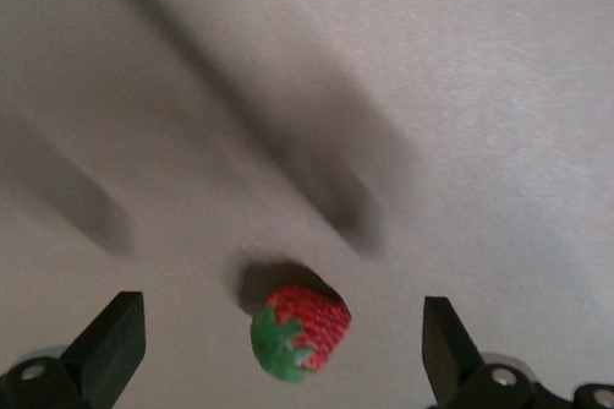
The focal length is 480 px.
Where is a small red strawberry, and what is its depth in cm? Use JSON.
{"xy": [299, 327], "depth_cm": 16.5}
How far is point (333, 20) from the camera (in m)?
0.143
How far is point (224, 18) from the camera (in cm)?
14.2
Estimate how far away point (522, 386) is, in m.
0.101
